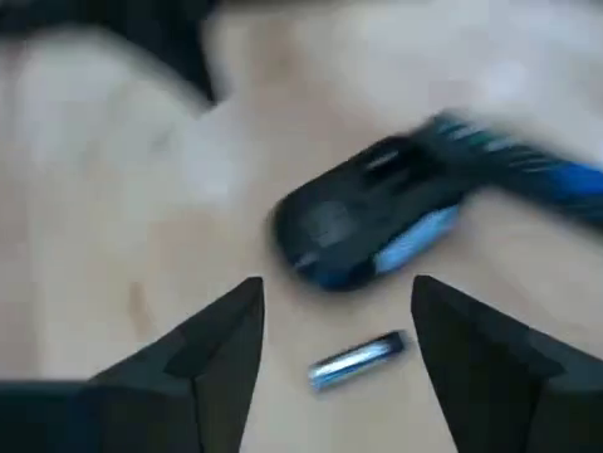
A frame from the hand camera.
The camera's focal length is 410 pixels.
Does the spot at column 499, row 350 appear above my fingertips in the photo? no
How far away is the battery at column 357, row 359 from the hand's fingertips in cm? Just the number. 7.0
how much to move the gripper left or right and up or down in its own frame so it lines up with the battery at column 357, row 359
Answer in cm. 1.1 right; 5.5 down
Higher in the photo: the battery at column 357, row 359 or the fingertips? the fingertips
